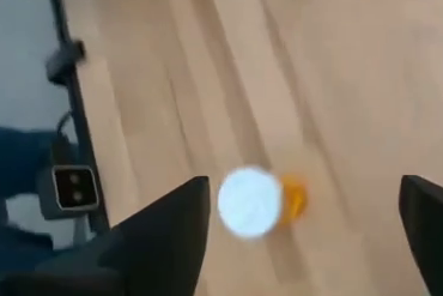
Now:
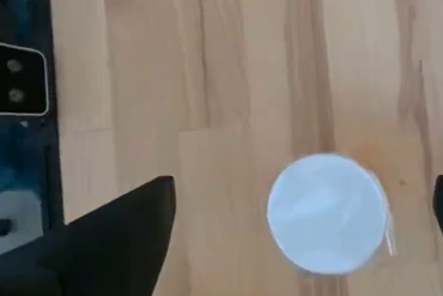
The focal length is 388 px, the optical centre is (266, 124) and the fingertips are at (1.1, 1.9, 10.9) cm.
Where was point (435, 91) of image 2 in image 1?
[323, 126]
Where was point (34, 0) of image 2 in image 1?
[81, 139]
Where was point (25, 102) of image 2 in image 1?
[84, 199]
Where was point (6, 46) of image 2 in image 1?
[67, 167]
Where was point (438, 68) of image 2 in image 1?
[322, 110]
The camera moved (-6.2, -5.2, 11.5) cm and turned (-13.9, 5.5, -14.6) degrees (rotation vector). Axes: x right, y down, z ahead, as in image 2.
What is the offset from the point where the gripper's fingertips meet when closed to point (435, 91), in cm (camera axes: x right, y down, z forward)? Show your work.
Match in image 1: (323, 126)
Lens distortion: small
With the camera's turn undone = (323, 126) rotated by (13.9, -5.5, 14.6) degrees = (296, 42)
Disparity in x = 296 - 435 = -139 px
Pixels from centre = 296 - 266 = 30 px
Depth = (focal length · move right - pixels from centre · move ahead) / disparity = (388 · (-6.2) - 30 · 11.5) / (-139) = (-2405.6 - 345) / (-139) = -2750.6 / (-139) = 19.8 cm
Right of the camera = (x - centre x) · depth / focal length = (435 - 266) · 19.8 / 388 = 8.6 cm
Down from the camera = (y - centre y) · depth / focal length = (91 - 124) · 19.8 / 388 = -1.7 cm
Offset = (right, down, depth) - fingertips = (8.6, -1.7, 19.8) - (1.1, 1.9, 10.9) = (7.5, -3.6, 8.9) cm
Between the fingers? no
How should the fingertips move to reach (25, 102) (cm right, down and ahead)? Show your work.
Match in image 1: (84, 199)
Lens distortion: small
With the camera's turn undone = (84, 199) rotated by (13.9, -5.5, 14.6) degrees = (35, 51)
Disparity in y = 51 - 102 = -51 px
Pixels from centre = 51 - 124 = -73 px
Depth = (focal length · move down - pixels from centre · move ahead) / disparity = (388 · (-5.2) - (-73) · 11.5) / (-51) = (-2017.6 - (-839.5)) / (-51) = -1178.1 / (-51) = 23.1 cm
Right of the camera ≈ -14.5 cm
Down from the camera ≈ -1.3 cm
Offset = (right, down, depth) - fingertips = (-14.5, -1.3, 23.1) - (1.1, 1.9, 10.9) = (-15.6, -3.2, 12.2) cm
Between the fingers? no
